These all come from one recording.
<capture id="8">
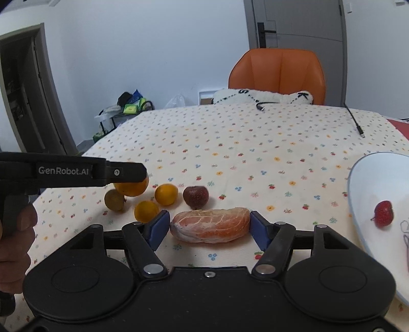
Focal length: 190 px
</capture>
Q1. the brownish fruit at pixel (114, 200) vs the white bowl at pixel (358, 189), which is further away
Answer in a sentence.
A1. Comparing the white bowl at pixel (358, 189) and the brownish fruit at pixel (114, 200), the more distant object is the brownish fruit.

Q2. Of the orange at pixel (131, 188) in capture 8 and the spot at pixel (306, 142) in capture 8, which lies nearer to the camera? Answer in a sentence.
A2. Between the spot at pixel (306, 142) in capture 8 and the orange at pixel (131, 188) in capture 8, the nearer to the camera turns out to be the orange at pixel (131, 188) in capture 8.

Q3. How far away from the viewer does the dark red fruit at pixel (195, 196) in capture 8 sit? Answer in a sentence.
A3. In camera coordinates, the dark red fruit at pixel (195, 196) in capture 8 has a depth of 184 millimeters.

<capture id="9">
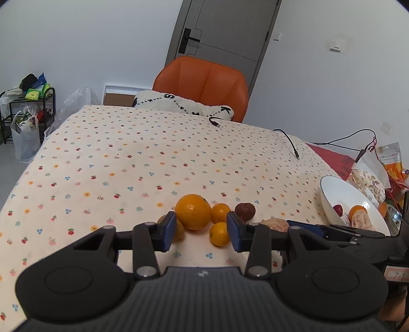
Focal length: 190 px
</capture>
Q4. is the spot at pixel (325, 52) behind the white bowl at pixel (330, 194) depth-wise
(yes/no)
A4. Yes.

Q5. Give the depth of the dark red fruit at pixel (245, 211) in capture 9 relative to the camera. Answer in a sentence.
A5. Along the camera's viewing axis, the dark red fruit at pixel (245, 211) in capture 9 is 220 millimeters out.

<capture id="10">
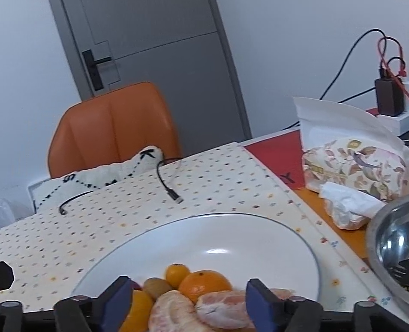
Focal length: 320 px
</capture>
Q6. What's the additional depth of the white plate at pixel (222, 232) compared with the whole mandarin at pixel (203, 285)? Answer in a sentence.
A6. The front-to-back separation from the whole mandarin at pixel (203, 285) back to the white plate at pixel (222, 232) is 79 millimeters.

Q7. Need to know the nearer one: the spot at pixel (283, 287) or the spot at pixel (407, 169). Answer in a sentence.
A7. Of the spot at pixel (407, 169) and the spot at pixel (283, 287), the one nearer the lens is the spot at pixel (283, 287).

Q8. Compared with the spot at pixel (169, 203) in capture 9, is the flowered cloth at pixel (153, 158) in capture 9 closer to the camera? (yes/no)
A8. No.

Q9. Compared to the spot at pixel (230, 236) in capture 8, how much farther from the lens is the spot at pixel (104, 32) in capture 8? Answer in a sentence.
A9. Compared with the spot at pixel (230, 236) in capture 8, the spot at pixel (104, 32) in capture 8 is farther from the lens by 1291 millimeters.

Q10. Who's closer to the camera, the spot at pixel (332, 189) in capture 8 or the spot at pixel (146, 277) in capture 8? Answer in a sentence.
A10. Of the spot at pixel (146, 277) in capture 8 and the spot at pixel (332, 189) in capture 8, the one nearer the lens is the spot at pixel (146, 277) in capture 8.

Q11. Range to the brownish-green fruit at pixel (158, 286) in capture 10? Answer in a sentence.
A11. The brownish-green fruit at pixel (158, 286) in capture 10 appears at a camera distance of 250 millimeters.

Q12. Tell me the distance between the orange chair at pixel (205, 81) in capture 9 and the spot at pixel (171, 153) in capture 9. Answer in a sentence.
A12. Measured in 3D, the distance from the orange chair at pixel (205, 81) in capture 9 to the spot at pixel (171, 153) in capture 9 is 733 millimeters.

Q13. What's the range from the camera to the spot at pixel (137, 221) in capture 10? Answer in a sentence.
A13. The scene depth at the spot at pixel (137, 221) in capture 10 is 432 millimeters.

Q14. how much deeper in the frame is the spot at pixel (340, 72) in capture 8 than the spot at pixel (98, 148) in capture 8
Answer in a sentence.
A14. The distance from the camera to the spot at pixel (340, 72) in capture 8 exceeds that to the spot at pixel (98, 148) in capture 8 by 860 millimeters.

